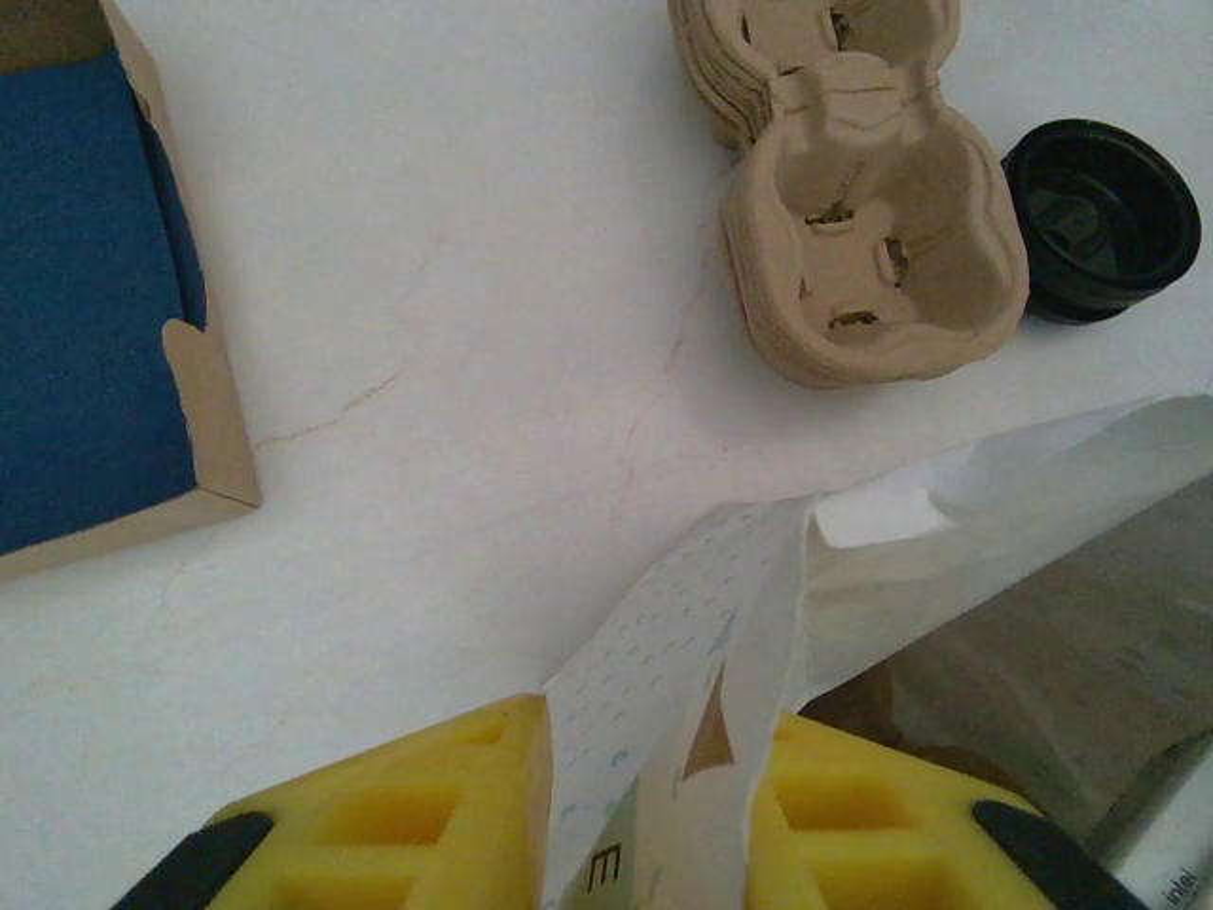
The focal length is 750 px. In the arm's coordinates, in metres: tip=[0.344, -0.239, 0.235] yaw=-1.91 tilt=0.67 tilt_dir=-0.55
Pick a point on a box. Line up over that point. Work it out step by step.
Box: at (124, 444)
Spot straight below the gripper: (535, 648)
Gap right in the image ≈ -0.161 m
Gap up in the image ≈ 0.081 m
Image right, in the arm's axes = (cos(yaw), sin(yaw)) = (cos(-1.91), sin(-1.91)) = (-0.333, -0.943)
Image up, in the arm's axes = (-sin(yaw), cos(yaw)) = (0.943, -0.333)
Move = gap right × image right + gap up × image up = -0.161 × (-0.333, -0.943) + 0.081 × (0.943, -0.333) = (0.130, 0.125) m
New position = tip + move = (0.344, -0.239) + (0.130, 0.125) = (0.474, -0.114) m
Length of the move = √(0.130² + 0.125²) = 0.180 m
Lined up before moving (within 0.02 m)? 0.180 ≥ 0.02, so no
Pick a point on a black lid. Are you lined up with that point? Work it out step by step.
Black lid: at (1105, 209)
Spot straight below the gripper: (535, 648)
Gap right in the image ≈ 0.264 m
Gap up in the image ≈ 0.194 m
Image right, in the arm's axes = (cos(yaw), sin(yaw)) = (cos(-1.91), sin(-1.91)) = (-0.333, -0.943)
Image up, in the arm's axes = (-sin(yaw), cos(yaw)) = (0.943, -0.333)
Move = gap right × image right + gap up × image up = 0.264 × (-0.333, -0.943) + 0.194 × (0.943, -0.333) = (0.095, -0.314) m
New position = tip + move = (0.344, -0.239) + (0.095, -0.314) = (0.439, -0.553) m
Length of the move = √(0.095² + (-0.314)²) = 0.328 m
Lined up (within 0.02 m)? 0.328 ≥ 0.02, so no
